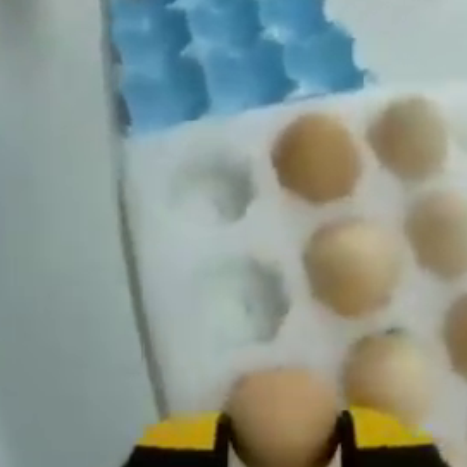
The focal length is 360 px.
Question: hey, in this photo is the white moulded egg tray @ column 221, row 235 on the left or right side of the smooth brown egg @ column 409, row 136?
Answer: Left

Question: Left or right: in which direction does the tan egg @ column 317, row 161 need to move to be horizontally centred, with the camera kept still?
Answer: Left

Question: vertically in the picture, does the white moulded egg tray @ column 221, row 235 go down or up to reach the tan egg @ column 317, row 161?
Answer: Up

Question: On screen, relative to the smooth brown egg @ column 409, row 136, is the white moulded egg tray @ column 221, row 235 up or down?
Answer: Down

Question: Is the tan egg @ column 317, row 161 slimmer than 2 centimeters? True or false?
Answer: False

